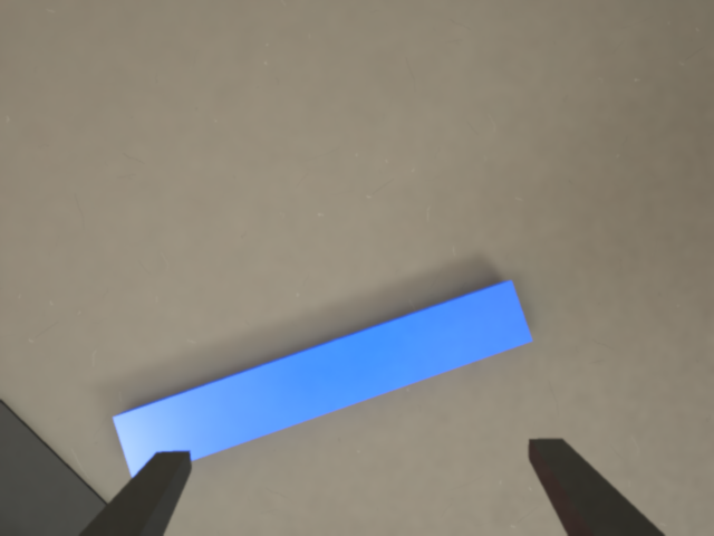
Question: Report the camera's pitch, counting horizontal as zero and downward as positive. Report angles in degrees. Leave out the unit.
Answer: 86

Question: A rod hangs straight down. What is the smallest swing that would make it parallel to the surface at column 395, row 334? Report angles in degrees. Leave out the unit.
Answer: 90

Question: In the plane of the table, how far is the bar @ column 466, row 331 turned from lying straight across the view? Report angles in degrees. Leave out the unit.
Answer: 19

